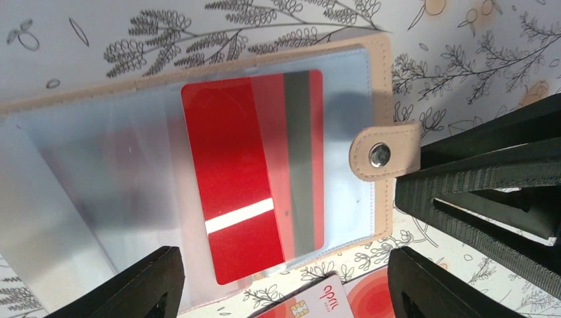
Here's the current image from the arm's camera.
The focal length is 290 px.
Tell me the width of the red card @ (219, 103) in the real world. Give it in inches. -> 1.1
